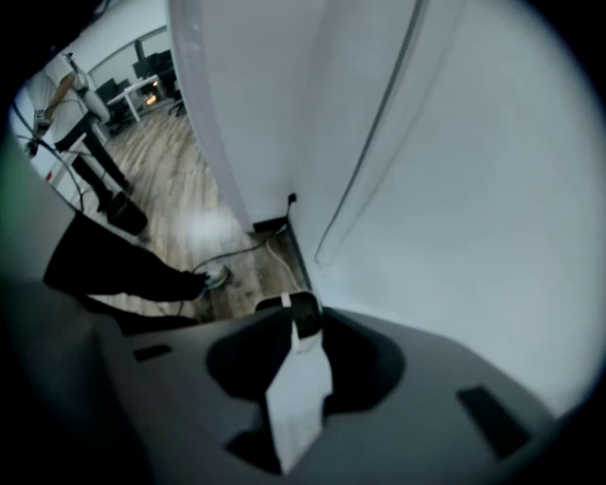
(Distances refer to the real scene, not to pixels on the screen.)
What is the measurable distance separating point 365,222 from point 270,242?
686 mm

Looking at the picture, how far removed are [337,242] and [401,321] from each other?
19.9 centimetres

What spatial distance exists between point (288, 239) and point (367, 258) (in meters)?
0.66

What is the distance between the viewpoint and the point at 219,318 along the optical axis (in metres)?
0.62

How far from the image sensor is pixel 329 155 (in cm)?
24.5

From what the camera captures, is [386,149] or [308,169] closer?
[386,149]

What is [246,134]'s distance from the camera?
13.02 inches

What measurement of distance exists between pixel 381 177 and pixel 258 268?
2.416 feet

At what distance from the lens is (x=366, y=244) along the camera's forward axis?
0.21 meters

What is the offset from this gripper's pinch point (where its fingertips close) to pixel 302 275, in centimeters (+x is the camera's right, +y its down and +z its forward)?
(-0.2, 14.7, 66.7)

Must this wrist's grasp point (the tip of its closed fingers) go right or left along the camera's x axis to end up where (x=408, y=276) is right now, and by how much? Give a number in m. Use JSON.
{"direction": "right", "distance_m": 0.130}

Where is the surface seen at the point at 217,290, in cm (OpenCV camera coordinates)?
(-46.8, 27.8, 67.9)

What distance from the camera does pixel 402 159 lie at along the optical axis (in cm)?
11.6

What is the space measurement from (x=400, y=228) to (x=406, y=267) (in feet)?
0.15

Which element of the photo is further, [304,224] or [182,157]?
[182,157]

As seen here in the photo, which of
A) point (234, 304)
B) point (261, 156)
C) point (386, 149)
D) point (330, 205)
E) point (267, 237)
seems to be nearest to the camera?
point (386, 149)

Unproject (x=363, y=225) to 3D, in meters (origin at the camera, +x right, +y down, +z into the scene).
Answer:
(0.091, -0.020, 0.211)

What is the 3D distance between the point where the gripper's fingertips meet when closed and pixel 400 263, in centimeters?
13.6

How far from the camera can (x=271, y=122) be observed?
32.2cm

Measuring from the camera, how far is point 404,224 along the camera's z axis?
0.451 ft

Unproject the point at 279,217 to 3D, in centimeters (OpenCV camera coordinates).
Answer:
(-13.5, -11.9, 77.7)

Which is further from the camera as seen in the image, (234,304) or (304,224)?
(234,304)

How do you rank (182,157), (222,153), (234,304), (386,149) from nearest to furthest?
(386,149) → (222,153) → (234,304) → (182,157)

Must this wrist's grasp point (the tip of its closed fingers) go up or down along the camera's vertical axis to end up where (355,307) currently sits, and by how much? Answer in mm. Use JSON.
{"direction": "down", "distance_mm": 103}

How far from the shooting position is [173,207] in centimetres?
81.5

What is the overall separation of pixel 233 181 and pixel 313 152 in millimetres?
328

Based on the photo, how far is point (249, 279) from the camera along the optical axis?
72.7 centimetres
